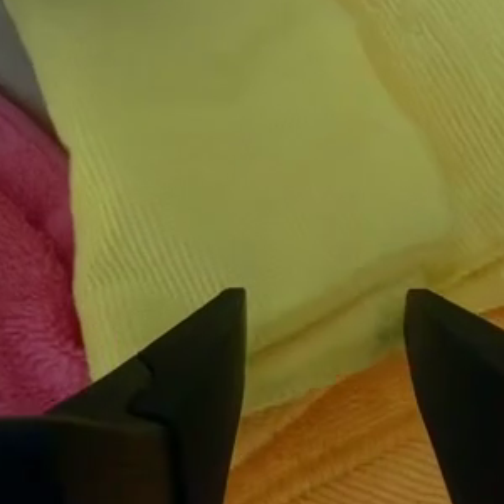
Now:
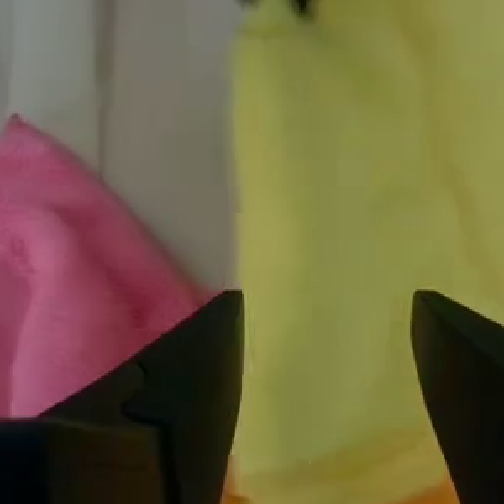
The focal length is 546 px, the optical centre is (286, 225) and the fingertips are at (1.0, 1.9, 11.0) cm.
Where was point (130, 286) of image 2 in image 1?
[16, 188]
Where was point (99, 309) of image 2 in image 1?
out of view
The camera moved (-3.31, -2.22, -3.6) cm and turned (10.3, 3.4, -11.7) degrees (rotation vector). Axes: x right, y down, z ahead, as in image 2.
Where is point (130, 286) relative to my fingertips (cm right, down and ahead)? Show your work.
Same point in image 1: (16, 188)
Lens distortion: small
With the camera's turn undone = (16, 188) rotated by (-10.3, -3.4, 11.7) degrees = (-20, 227)
Disparity in x = -20 - 130 = -150 px
Pixels from centre = -20 - 286 = -306 px
Depth = (focal length × move right - pixels from centre × move ahead) / disparity = (546 × (-3.31) - (-306) × (-3.6)) / (-150) = (-1807.26 - 1101.6) / (-150) = -2908.86 / (-150) = 19.4 cm
Right of the camera = (x - centre x) × depth / focal length = (130 - 286) × 19.4 / 546 = -5.5 cm
Down from the camera = (y - centre y) × depth / focal length = (286 - 225) × 19.4 / 546 = 2.2 cm
From the fingertips = (right, down, depth) - fingertips = (-5.5, 2.2, 19.4) - (1.0, 1.9, 11.0) = (-6.5, 0.3, 8.4) cm
Would closing now pinch that exact spot? no
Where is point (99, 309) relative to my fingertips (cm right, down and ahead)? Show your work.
Same point in image 1: out of view, so can't triangulate
Depth ≈ 17.7 cm
Right of the camera = (x - centre x) × depth / focal length = (99 - 286) × 17.7 / 546 = -6.1 cm
Down from the camera = (y - centre y) × depth / focal length = (309 - 225) × 17.7 / 546 = 2.7 cm
From the fingertips = (right, down, depth) - fingertips = (-6.1, 2.7, 17.7) - (1.0, 1.9, 11.0) = (-7.1, 0.8, 6.7) cm
Would closing now pinch that exact spot? no
